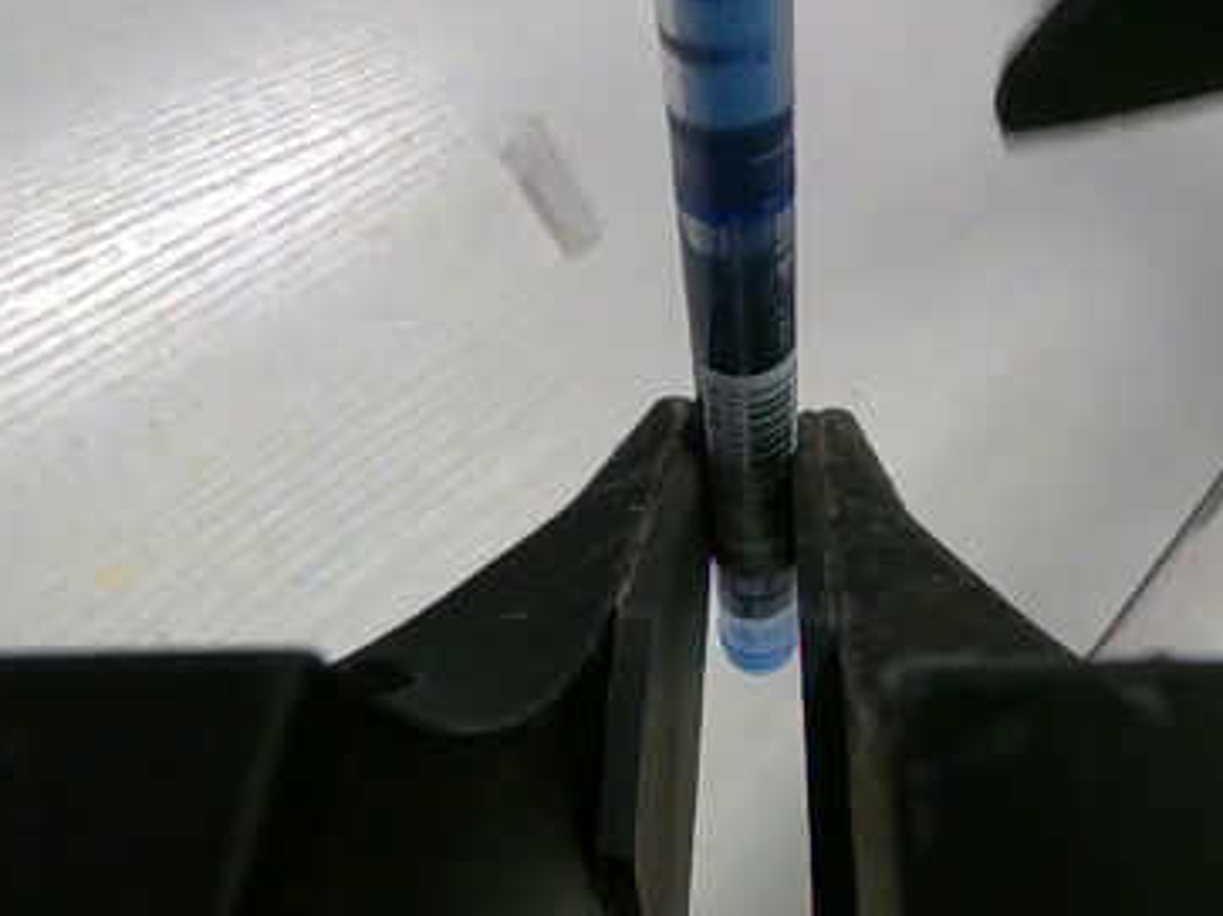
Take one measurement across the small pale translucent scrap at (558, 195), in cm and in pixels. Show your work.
Real size ≈ 4.3 cm
Endpoints: (516, 129), (590, 246)
Apparent size = √((590 - 516)² + (246 - 129)²) = 138 px
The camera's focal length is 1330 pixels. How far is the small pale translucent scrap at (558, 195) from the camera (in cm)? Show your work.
Distance = focal length × real size / apparent size = 1330 × 4.3 / 138 = 41.4 cm
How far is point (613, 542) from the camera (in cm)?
10.1
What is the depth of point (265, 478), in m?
0.336
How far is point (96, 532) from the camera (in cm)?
31.1
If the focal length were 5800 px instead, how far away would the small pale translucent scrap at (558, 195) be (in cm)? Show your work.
Distance = focal length × real size / apparent size = 5800 × 4.3 / 138 = 180.7 cm
